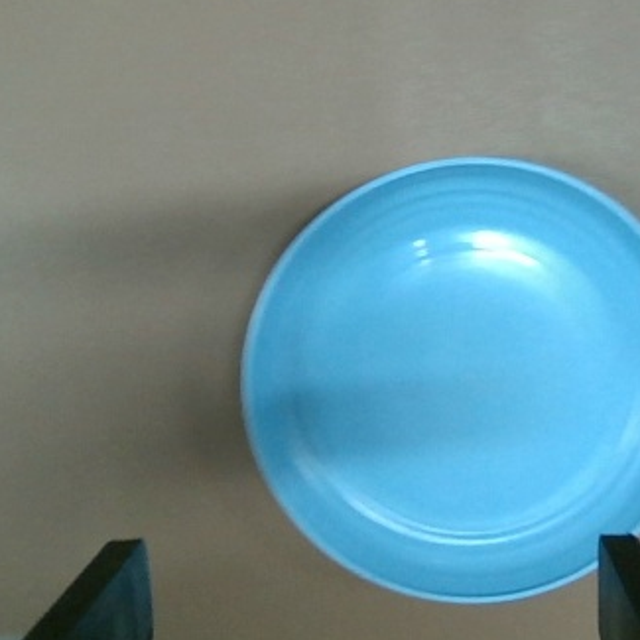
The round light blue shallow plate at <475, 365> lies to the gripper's right.
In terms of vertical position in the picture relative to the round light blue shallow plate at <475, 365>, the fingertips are further down.
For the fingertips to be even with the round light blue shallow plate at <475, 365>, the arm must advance 7 in.
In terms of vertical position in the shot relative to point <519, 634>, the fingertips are further up.
